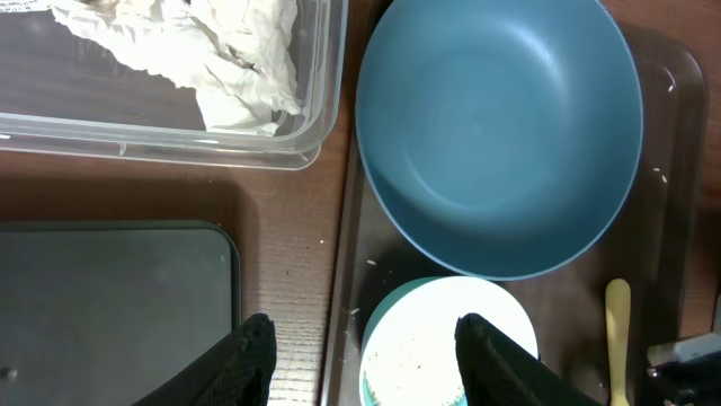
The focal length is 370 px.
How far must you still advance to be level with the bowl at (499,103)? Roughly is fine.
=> 210mm.
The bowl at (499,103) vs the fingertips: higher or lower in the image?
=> Higher.
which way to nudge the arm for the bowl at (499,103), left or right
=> Right.
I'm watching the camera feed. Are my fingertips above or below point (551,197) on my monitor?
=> Below.
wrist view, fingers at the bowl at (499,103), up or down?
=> Up.
